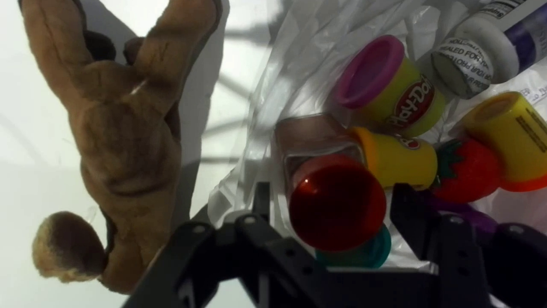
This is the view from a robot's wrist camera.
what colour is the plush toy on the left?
The plush toy is brown.
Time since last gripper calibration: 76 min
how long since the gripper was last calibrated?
It was last calibrated 76 minutes ago.
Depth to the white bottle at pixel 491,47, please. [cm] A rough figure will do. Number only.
18
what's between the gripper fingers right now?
A round item with a red-orange top is between the fingers.
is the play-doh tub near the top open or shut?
It's shut, with its lid on.
